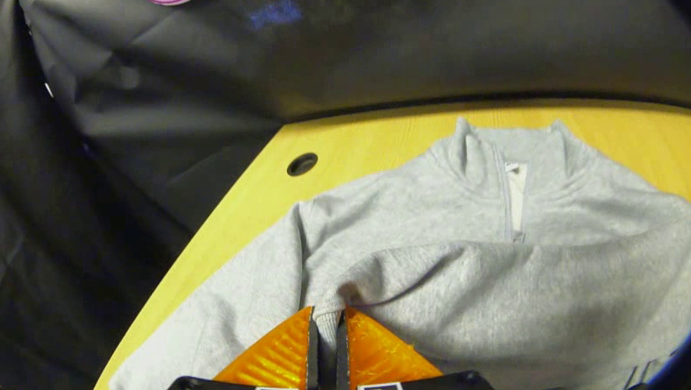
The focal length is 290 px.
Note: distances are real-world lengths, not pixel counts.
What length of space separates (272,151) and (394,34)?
12.27 inches

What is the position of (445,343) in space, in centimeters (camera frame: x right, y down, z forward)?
(5.9, 9.6, 13.5)

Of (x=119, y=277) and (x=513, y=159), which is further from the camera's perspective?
(x=119, y=277)

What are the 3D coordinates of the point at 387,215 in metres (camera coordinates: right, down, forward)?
(0.041, 0.023, 0.275)

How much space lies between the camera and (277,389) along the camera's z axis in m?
0.07

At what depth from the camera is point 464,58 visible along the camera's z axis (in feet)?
1.00

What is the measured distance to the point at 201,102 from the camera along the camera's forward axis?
1.483 feet

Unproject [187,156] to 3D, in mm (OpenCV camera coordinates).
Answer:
(-344, -95, 542)

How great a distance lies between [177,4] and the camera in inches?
10.58

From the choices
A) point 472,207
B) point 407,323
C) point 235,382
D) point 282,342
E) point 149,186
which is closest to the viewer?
point 235,382

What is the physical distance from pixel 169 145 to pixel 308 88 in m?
0.35

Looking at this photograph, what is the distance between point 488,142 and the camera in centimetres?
28.1

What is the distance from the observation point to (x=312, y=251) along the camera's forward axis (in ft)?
0.86

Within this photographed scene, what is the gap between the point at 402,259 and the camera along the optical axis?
14.7 centimetres

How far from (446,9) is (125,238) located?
946 millimetres

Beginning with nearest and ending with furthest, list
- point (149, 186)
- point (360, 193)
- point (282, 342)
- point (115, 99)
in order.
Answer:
point (282, 342), point (360, 193), point (115, 99), point (149, 186)

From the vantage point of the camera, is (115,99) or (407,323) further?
(115,99)

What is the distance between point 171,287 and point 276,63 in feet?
1.35

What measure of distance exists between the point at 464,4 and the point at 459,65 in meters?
0.10

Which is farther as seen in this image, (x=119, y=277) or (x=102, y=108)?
(x=119, y=277)

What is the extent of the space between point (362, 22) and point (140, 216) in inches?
28.95

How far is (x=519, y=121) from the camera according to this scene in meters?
0.31

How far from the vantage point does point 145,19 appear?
28.2 cm
